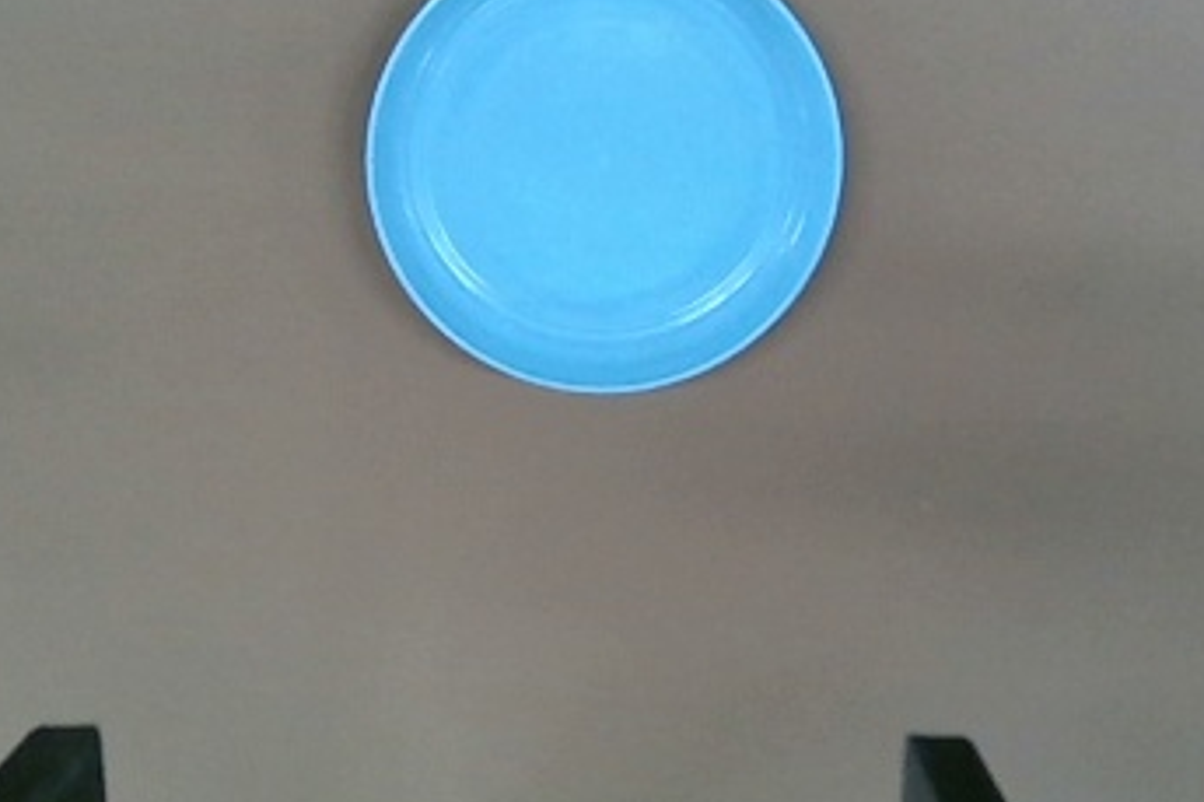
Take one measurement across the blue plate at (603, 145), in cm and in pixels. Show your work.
Physical size: about 19.6 cm
Edge pixels: (369, 159), (841, 159)
Size in pixels = 841 - 369 = 472 px
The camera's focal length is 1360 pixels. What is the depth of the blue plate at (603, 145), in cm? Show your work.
Depth = focal length * physical size / size in pixels = 1360 * 19.6 / 472 = 56.5 cm
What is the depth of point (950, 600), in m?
0.65
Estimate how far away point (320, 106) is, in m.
0.58
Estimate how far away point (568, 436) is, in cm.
61.9
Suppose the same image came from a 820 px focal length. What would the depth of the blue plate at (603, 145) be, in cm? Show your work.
Depth = focal length * physical size / size in pixels = 820 * 19.6 / 472 = 34.1 cm
